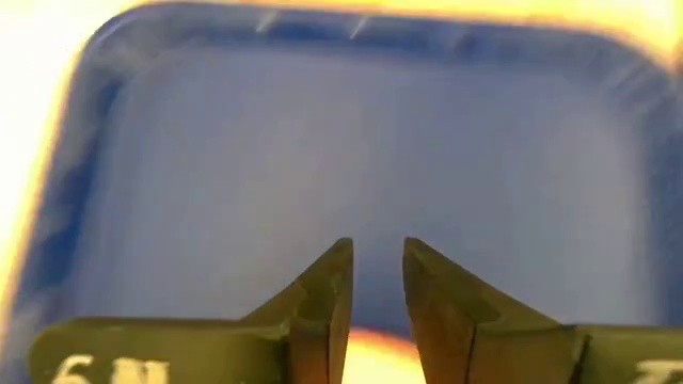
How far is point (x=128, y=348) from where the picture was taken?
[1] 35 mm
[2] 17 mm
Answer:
1
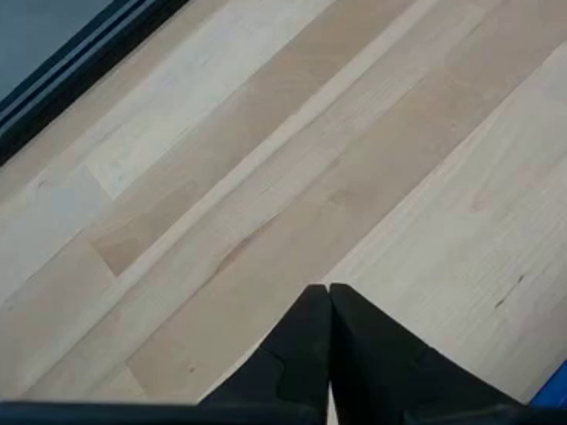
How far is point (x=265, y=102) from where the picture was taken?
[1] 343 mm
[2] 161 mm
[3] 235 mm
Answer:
1
